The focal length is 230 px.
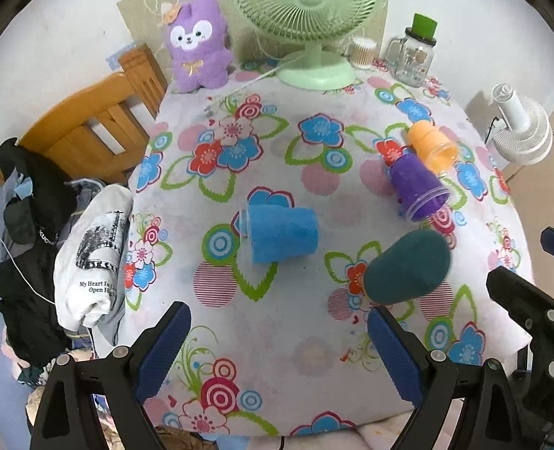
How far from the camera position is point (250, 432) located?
195mm

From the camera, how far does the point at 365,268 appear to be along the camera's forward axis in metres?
0.264

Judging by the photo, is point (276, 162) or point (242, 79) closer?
point (276, 162)

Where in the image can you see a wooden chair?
[75,152]

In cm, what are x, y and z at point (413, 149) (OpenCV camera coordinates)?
(23.2, -13.2, 33.1)

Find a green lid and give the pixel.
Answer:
[424, 26]

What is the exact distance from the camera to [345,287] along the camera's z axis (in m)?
0.259

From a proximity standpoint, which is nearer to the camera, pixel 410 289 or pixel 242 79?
pixel 410 289

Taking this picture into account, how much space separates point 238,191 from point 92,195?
2.345 feet

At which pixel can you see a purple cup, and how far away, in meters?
[418,186], 0.236 meters

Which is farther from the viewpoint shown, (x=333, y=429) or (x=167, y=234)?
(x=167, y=234)

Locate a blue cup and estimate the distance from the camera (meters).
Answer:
[281,235], 0.229 meters

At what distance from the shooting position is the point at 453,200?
11.36 inches

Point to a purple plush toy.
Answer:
(196,42)

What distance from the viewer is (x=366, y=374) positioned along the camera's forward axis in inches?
8.48

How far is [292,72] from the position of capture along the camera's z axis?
40.4cm

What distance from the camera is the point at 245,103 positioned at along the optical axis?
39.7 cm

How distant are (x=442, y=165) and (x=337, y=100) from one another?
22.3 cm

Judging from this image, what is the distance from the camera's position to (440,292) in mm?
241

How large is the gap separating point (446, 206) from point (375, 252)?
15.1cm

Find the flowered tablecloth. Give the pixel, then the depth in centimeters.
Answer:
(275, 354), 23.6 centimeters

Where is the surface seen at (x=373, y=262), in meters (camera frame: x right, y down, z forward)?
(0.105, 0.040, 0.235)

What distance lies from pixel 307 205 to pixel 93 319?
0.547 meters
